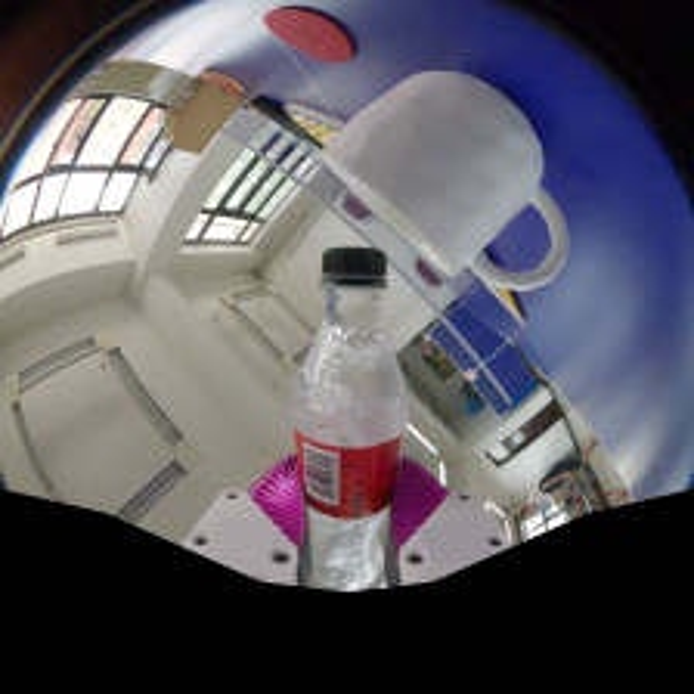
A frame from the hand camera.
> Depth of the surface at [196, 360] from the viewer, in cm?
297.1 centimeters
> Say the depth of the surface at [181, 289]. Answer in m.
4.010 meters
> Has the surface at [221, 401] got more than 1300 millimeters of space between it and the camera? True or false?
true
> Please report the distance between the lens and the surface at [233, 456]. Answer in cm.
283.1 centimeters
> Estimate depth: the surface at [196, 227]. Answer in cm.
387.3 centimeters
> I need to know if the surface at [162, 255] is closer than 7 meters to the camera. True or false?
true
